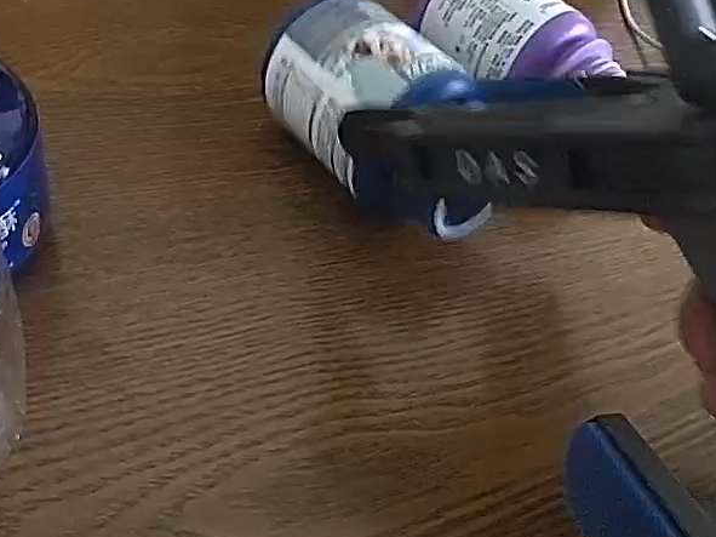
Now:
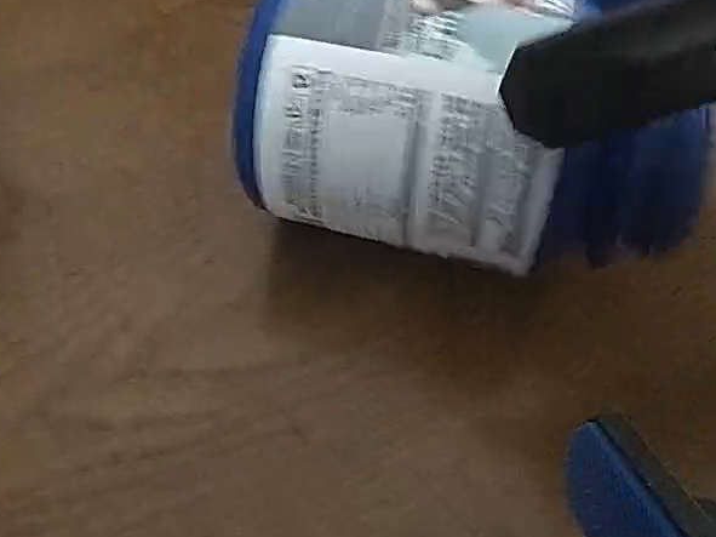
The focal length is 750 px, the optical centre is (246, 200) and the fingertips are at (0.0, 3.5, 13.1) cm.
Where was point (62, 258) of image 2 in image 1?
[117, 411]
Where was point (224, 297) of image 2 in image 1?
[247, 485]
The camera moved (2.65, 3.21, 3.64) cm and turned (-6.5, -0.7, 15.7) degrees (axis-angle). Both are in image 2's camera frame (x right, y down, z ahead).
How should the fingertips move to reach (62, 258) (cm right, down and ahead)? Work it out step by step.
Match in image 1: (117, 411)
Lens distortion: small
With the camera's turn undone = (117, 411) rotated by (6.5, 0.7, -15.7) degrees = (178, 347)
Parallax in x = 178 - 62 = 116 px
Pixels from centre = 178 - 246 = -68 px
Depth = (focal length * move right - pixels from centre * move ahead) / parallax = (750 * 2.65 - (-68) * 3.64) / 116 = (1987.5 - (-247.52)) / 116 = 2235.02 / 116 = 19.3 cm
Right of the camera ≈ -4.9 cm
Down from the camera ≈ 1.5 cm
From the fingertips = (right, down, depth) - fingertips = (-4.9, 1.5, 19.3) - (0.0, 3.5, 13.1) = (-4.9, -2.0, 6.2) cm
Between the fingers? no
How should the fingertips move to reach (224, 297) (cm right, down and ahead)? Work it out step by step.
Match in image 1: (247, 485)
Lens distortion: large, but it mostly cancels out here
With the camera's turn undone = (247, 485) rotated by (6.5, 0.7, -15.7) degrees = (319, 381)
Parallax in x = 319 - 224 = 95 px
Pixels from centre = 319 - 246 = 73 px
Depth = (focal length * move right - pixels from centre * move ahead) / parallax = (750 * 2.65 - 73 * 3.64) / 95 = (1987.5 - 265.72) / 95 = 1721.78 / 95 = 18.1 cm
Right of the camera = (x - centre x) * depth / focal length = (224 - 246) * 18.1 / 750 = -0.5 cm
Down from the camera = (y - centre y) * depth / focal length = (297 - 200) * 18.1 / 750 = 2.3 cm
From the fingertips = (right, down, depth) - fingertips = (-0.5, 2.3, 18.1) - (0.0, 3.5, 13.1) = (-0.5, -1.2, 5.0) cm
Between the fingers? no
